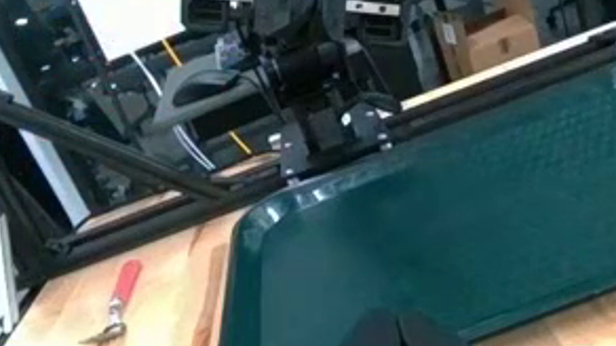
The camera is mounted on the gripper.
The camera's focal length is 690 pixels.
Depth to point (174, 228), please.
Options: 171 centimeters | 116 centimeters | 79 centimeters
79 centimeters
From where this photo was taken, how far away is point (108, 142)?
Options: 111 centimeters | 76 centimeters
76 centimeters
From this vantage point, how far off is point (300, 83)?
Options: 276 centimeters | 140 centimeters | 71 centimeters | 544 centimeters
71 centimeters
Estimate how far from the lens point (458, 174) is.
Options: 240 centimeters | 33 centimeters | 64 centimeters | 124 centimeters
64 centimeters
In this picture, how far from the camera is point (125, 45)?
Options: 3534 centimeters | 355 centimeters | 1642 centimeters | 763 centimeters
355 centimeters
